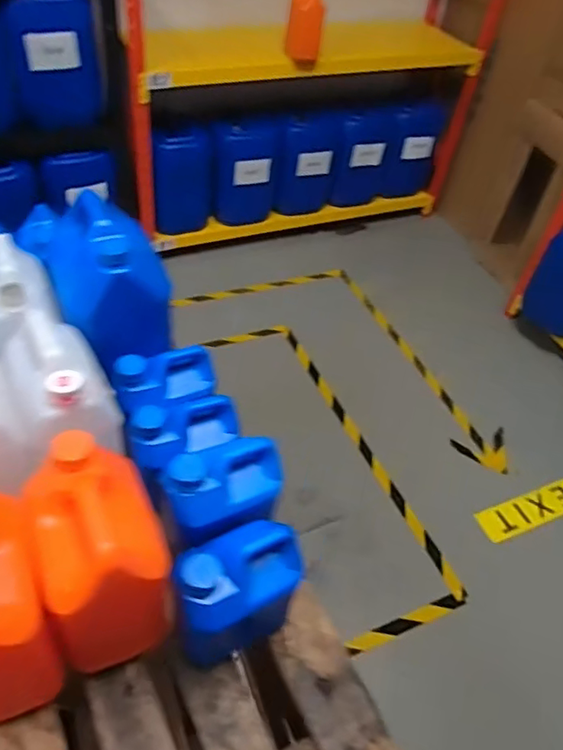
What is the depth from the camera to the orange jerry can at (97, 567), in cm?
70.2
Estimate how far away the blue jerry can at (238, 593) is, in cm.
74.6
